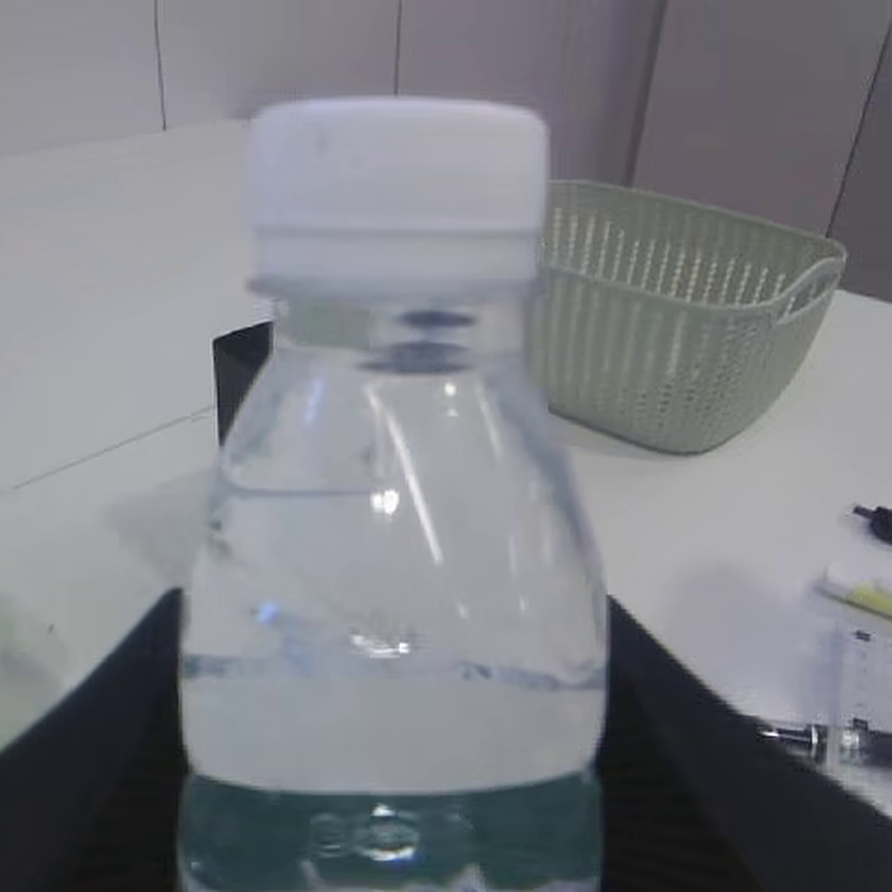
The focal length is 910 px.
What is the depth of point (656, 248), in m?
0.607
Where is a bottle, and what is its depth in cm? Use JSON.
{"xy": [393, 664], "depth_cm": 8.9}
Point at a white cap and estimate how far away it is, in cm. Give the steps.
Location: (372, 190)
Edges: (396, 282), (399, 100)
Apparent size = √((399 − 396)² + (282 − 100)²) = 182 px
True size ≈ 1.7 cm
Distance = focal length × true size / apparent size = 910 × 1.7 / 182 = 8.5 cm
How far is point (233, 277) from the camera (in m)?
0.698
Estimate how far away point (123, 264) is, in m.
0.716
